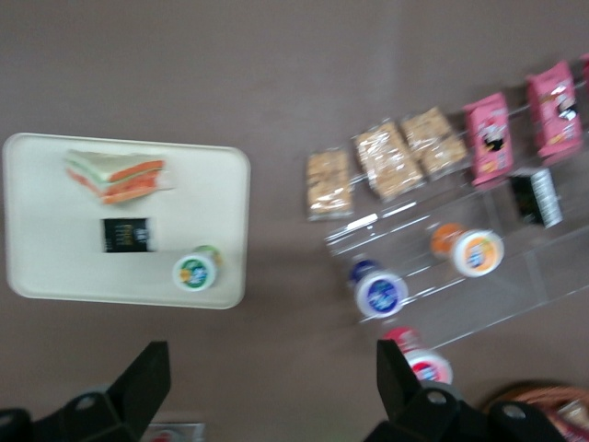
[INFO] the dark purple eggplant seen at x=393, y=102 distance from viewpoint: no dark purple eggplant visible
